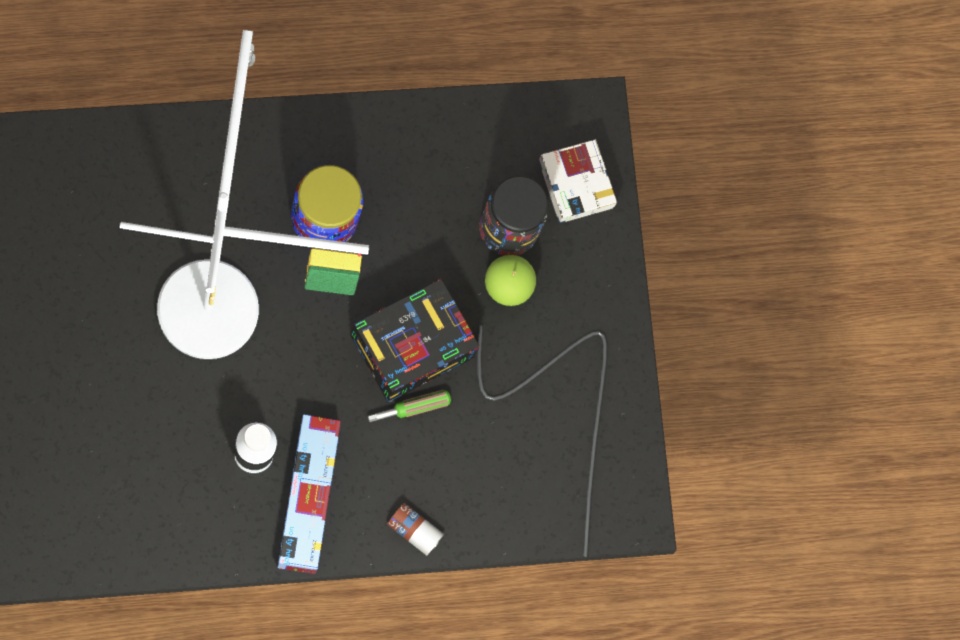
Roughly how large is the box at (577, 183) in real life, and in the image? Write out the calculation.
True size ≈ 8.8 cm
Opposite edges: (566, 148), (588, 214)
Apparent size = √((588 - 566)² + (214 - 148)²) = 70 px
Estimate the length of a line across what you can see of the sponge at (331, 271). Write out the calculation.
True size ≈ 5.8 cm
Opposite edges: (307, 268), (358, 275)
Apparent size = √((358 - 307)² + (275 - 268)²) = 51 px
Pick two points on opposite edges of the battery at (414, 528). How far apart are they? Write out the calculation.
True size ≈ 6.2 cm
Opposite edges: (395, 513), (435, 545)
Apparent size = √((435 - 395)² + (545 - 513)²) = 51 px
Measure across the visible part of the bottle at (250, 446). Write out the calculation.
True size ≈ 4.6 cm
Opposite edges: (236, 443), (274, 452)
Apparent size = √((274 - 236)² + (452 - 443)²) = 39 px
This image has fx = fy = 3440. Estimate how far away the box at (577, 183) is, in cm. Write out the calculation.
Distance from the camera = focal length · true size / apparent size = 3440 · 8.8 / 70 = 432.5 cm
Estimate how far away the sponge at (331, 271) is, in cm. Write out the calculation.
Distance from the camera = focal length · true size / apparent size = 3440 · 5.8 / 51 = 391.2 cm
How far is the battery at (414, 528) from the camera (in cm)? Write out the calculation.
Distance from the camera = focal length · true size / apparent size = 3440 · 6.2 / 51 = 418.2 cm
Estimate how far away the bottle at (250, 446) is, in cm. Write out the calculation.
Distance from the camera = focal length · true size / apparent size = 3440 · 4.6 / 39 = 405.7 cm
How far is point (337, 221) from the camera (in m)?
4.114
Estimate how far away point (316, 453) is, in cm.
410.8
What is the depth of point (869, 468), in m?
4.841
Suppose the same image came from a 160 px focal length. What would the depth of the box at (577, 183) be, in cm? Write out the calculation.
Distance from the camera = focal length · true size / apparent size = 160 · 8.8 / 70 = 20.1 cm
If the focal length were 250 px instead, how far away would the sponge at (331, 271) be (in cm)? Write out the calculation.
Distance from the camera = focal length · true size / apparent size = 250 · 5.8 / 51 = 28.4 cm
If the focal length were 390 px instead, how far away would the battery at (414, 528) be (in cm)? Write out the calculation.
Distance from the camera = focal length · true size / apparent size = 390 · 6.2 / 51 = 47.4 cm
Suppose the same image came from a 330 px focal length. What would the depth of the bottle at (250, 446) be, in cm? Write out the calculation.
Distance from the camera = focal length · true size / apparent size = 330 · 4.6 / 39 = 38.9 cm
